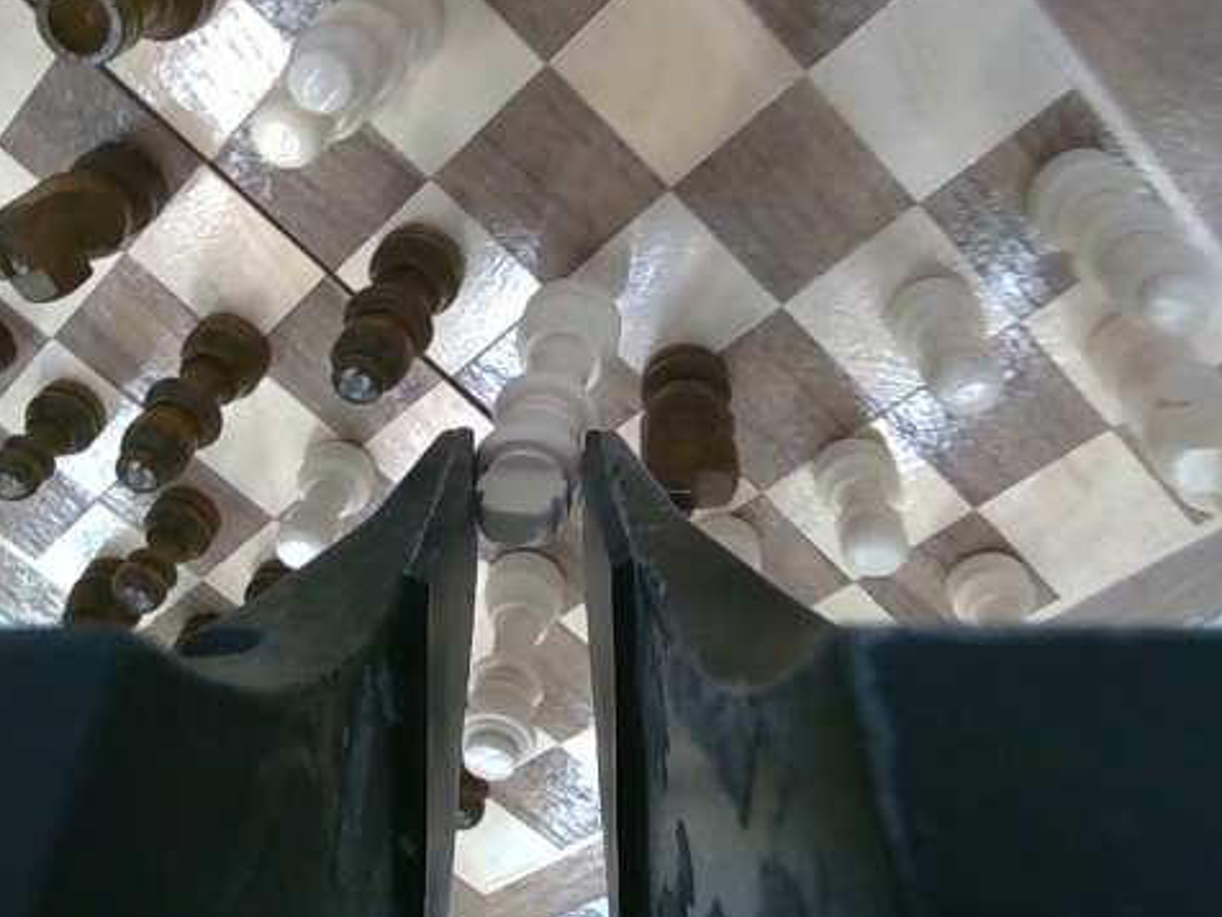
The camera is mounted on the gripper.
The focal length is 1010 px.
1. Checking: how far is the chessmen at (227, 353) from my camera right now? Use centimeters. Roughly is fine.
That's 19 centimeters.
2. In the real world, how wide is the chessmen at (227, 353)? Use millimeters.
Best guess: 14 millimeters.
